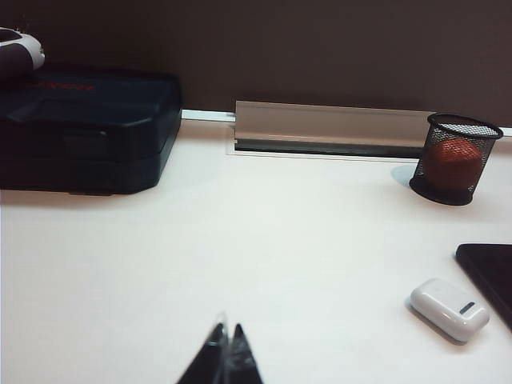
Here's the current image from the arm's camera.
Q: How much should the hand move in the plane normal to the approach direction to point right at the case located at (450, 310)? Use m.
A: Right: 0.156m; down: 0.142m.
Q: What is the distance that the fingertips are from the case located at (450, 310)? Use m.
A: Roughly 0.256m.
